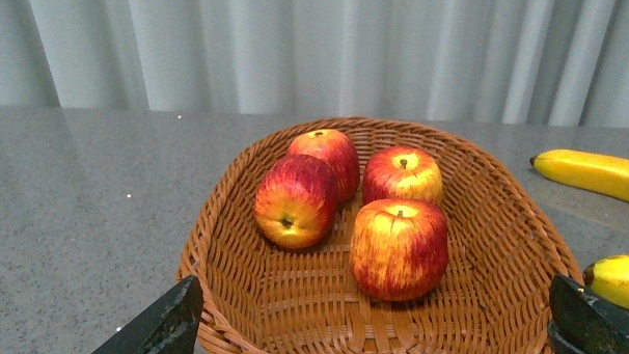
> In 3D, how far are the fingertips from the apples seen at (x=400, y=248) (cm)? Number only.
15.8
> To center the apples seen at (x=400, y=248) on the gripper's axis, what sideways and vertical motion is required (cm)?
3.3 right / 8.7 down
